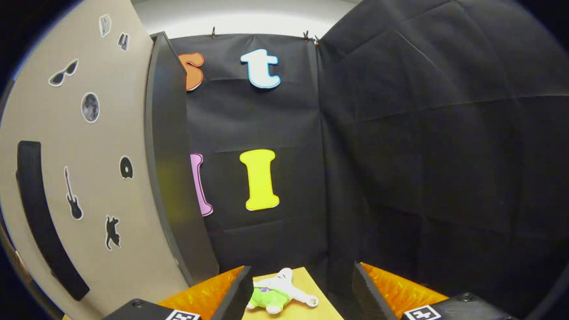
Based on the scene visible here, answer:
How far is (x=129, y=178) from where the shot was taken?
28.4 cm

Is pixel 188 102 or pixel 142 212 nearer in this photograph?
pixel 142 212

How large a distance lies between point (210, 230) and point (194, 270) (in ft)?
1.508

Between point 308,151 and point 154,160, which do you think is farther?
point 308,151

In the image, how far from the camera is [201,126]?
2.890 feet

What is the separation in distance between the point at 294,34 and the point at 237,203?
115.6 centimetres

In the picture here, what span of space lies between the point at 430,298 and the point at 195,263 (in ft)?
1.759

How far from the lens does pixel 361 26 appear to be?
2.252 feet

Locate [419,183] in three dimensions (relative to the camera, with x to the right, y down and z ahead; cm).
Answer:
(41.0, 7.5, 53.2)

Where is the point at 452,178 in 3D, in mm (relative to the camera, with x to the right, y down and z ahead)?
(452, 47, 424)

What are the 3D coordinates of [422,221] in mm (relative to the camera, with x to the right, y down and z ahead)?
(426, 211, 514)

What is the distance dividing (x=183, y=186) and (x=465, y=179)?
2.515ft

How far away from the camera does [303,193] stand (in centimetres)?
98.8

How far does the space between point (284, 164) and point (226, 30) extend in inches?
37.55

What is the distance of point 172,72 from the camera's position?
49.3cm

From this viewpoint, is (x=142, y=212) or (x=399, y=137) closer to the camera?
(x=142, y=212)

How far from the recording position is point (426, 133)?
50.2cm

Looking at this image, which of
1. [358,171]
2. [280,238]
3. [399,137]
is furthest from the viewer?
[280,238]

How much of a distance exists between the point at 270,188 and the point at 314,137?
358 millimetres

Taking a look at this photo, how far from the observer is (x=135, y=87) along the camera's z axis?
0.317 m

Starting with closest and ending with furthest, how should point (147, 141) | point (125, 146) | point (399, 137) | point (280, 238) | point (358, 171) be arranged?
point (125, 146)
point (147, 141)
point (399, 137)
point (358, 171)
point (280, 238)

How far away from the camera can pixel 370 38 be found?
655 millimetres

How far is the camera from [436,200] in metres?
0.473
